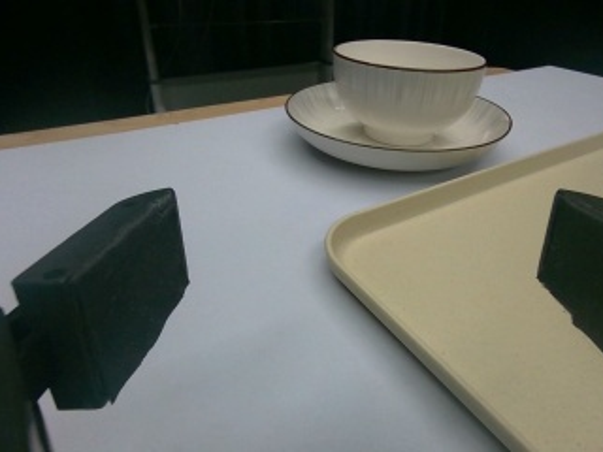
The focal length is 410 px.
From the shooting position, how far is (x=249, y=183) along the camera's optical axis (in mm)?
288

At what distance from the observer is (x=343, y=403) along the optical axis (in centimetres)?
14.6

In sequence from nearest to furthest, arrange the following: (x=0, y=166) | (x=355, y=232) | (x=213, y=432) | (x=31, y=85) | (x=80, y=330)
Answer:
(x=80, y=330) < (x=213, y=432) < (x=355, y=232) < (x=0, y=166) < (x=31, y=85)

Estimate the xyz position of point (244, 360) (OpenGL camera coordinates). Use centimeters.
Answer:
(-2.2, -5.2, -16.1)

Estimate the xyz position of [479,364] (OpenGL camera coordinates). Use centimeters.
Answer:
(6.9, -5.4, -15.2)

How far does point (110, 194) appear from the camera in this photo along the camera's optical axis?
0.895 ft

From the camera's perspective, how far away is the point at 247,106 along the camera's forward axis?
50.6 centimetres

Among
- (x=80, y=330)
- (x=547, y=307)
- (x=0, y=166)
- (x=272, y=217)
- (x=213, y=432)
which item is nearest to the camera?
(x=80, y=330)

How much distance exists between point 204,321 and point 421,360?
0.299ft

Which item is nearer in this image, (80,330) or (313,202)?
(80,330)

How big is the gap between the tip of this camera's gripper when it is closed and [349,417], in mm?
79

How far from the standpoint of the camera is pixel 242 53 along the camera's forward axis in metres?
1.975

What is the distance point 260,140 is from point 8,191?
0.596 ft

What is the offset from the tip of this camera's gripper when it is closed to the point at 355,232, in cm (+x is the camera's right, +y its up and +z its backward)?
(1.6, -0.8, -11.7)

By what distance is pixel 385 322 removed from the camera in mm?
165

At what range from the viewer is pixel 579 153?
318 millimetres

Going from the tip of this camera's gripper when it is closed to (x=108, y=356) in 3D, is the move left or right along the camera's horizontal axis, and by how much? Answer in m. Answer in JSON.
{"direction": "left", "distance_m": 0.046}

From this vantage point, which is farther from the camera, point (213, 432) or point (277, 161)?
point (277, 161)

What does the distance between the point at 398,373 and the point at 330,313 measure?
0.135ft

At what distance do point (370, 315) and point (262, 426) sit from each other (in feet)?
0.220

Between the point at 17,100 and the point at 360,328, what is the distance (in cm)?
167.2

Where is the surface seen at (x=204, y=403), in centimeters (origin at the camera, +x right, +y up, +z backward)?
(-3.3, -6.2, -14.5)

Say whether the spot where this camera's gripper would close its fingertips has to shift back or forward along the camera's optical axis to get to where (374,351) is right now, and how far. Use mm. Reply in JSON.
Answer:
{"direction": "forward", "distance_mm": 58}

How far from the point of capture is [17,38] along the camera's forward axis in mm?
1370

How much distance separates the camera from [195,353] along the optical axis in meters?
0.164

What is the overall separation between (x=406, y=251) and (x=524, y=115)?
0.998 feet

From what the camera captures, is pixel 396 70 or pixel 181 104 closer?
pixel 396 70
